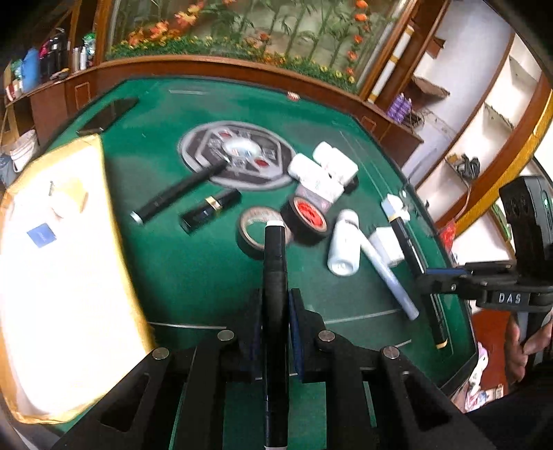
Q1. Is the distance from the camera to pixel (430, 280) smaller than the distance from the camera to the white-tipped marker at (275, 277)? True or false?
A1. False

Q2. Where along the depth axis is pixel (133, 321), counting from the camera (inches)?
A2. 3.9

Q3. Estimate the camera's range to pixel (231, 335). Give it in inches.
A3. 3.1

Q4. Give the 3D distance separating the white-tipped marker at (275, 277) and pixel (133, 321). Give it in inches.
A4. 3.6

